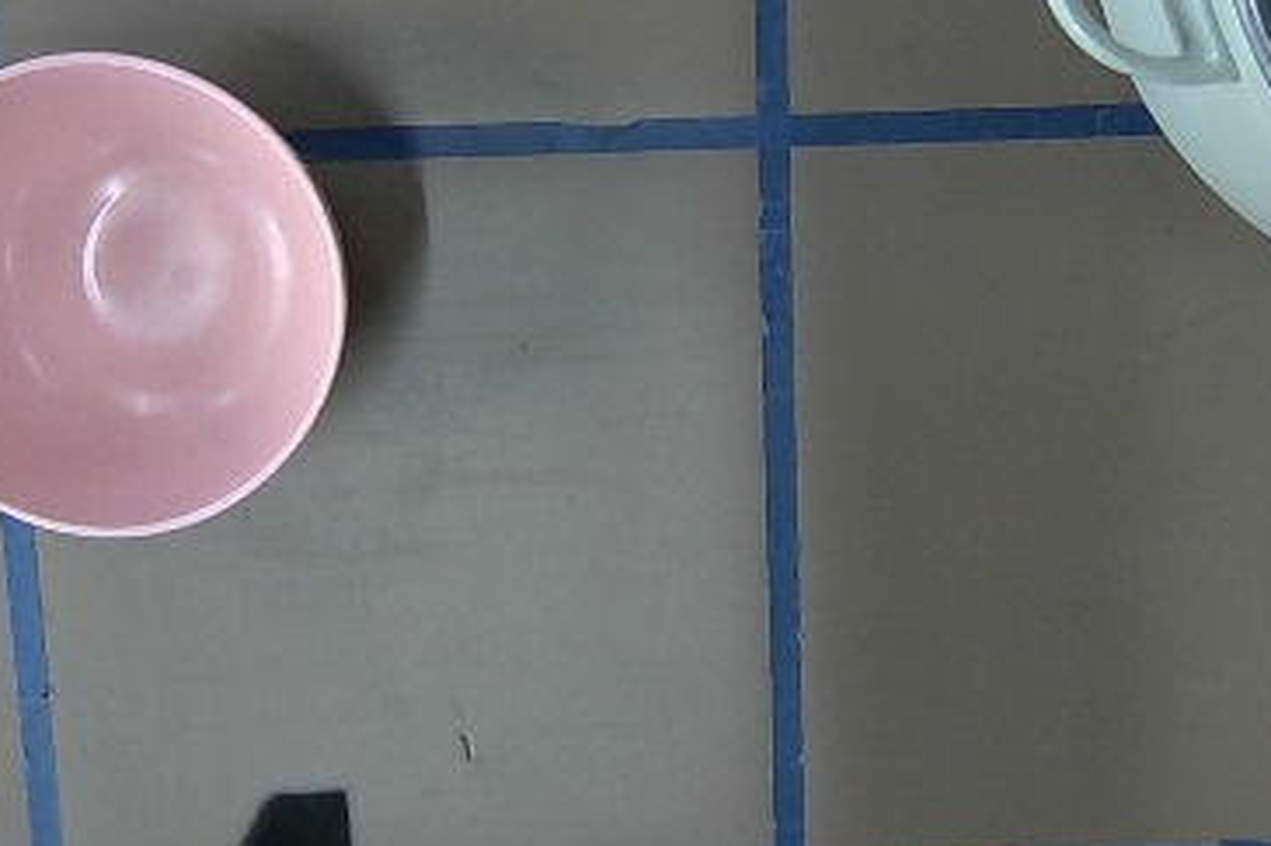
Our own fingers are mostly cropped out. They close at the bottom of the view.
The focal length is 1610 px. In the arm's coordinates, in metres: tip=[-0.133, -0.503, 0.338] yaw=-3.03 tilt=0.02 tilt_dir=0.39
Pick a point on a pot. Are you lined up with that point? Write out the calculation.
Pot: pixel (1223, 154)
Where the gripper would land: (776, 312)
Offset right in the image ≈ 0.115 m
Offset up in the image ≈ 0.050 m
Image right, in the arm's axes = (cos(yaw), sin(yaw)) = (cos(-3.03), sin(-3.03)) = (-0.994, -0.111)
Image up, in the arm's axes = (-sin(yaw), cos(yaw)) = (0.111, -0.994)
Move = offset right × image right + offset up × image up = 0.115 × (-0.994, -0.111) + 0.050 × (0.111, -0.994) = (-0.109, -0.062) m
New position = tip + move = (-0.133, -0.503) + (-0.109, -0.062) = (-0.242, -0.565) m
Length of the move = √((-0.109)² + (-0.062)²) = 0.125 m
Lined up (within 0.02 m)? 0.125 ≥ 0.02, so no
